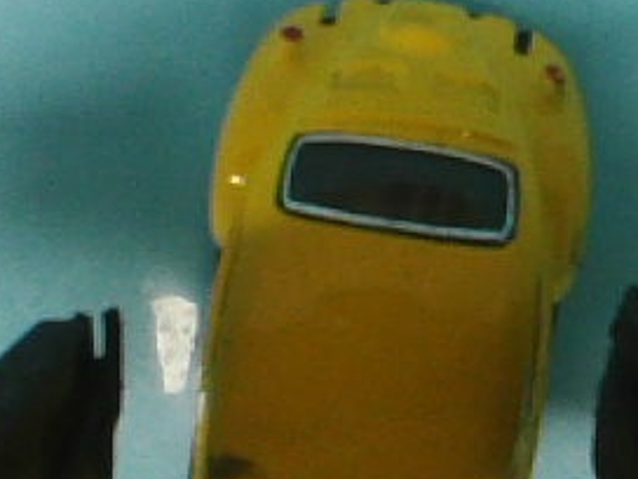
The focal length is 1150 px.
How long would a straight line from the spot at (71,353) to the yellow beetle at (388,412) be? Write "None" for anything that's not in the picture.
Approximately 0.033m
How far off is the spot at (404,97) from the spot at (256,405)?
Approximately 0.037m
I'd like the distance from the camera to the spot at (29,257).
Approximately 0.164m
